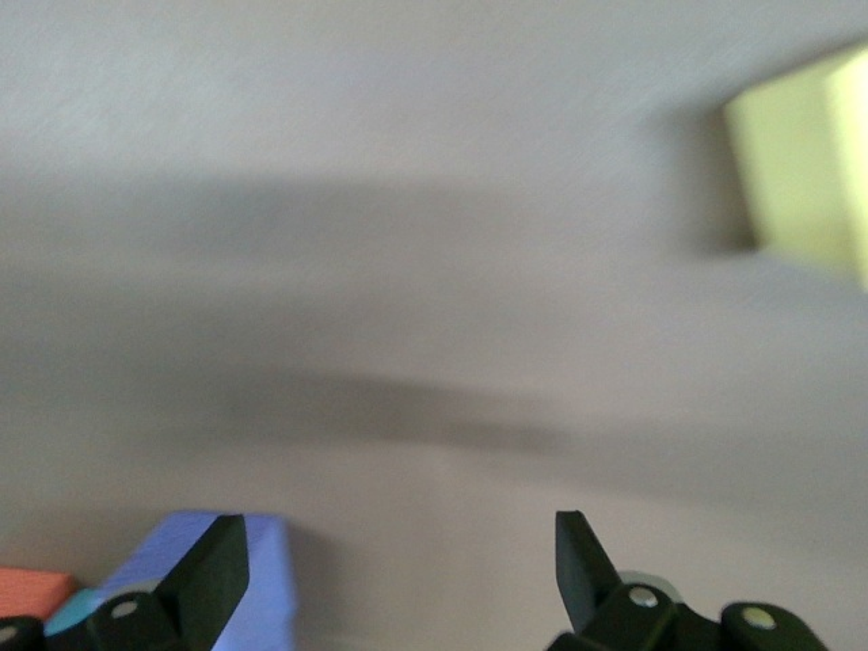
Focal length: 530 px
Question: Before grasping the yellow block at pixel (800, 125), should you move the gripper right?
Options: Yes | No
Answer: Yes

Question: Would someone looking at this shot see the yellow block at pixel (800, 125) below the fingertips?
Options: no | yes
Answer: no

